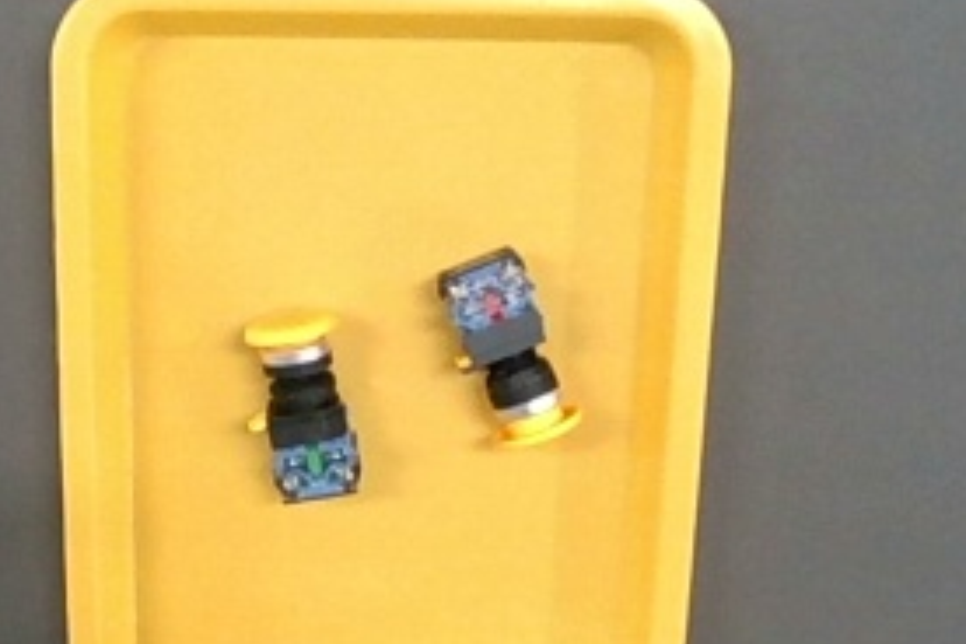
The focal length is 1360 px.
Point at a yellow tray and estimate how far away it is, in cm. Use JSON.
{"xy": [316, 141], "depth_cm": 56.2}
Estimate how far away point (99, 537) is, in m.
0.583
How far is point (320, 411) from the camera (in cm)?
55.9
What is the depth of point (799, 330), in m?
0.573
